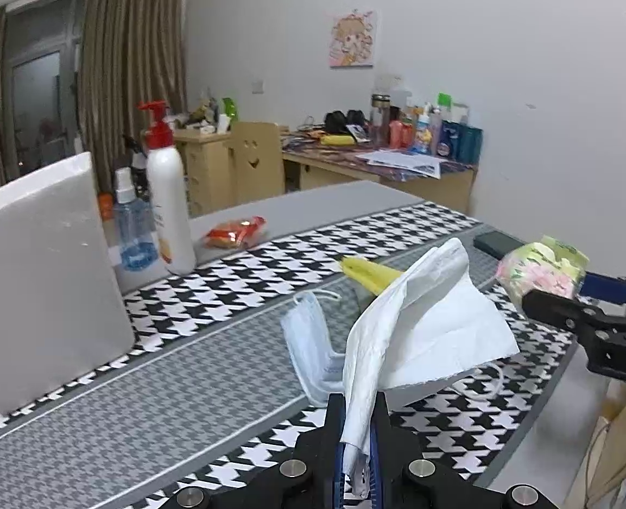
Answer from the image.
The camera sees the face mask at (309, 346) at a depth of 225 millimetres.
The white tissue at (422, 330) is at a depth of 130 millimetres.
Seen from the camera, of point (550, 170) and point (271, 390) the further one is point (550, 170).
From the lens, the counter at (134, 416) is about 199 millimetres away.
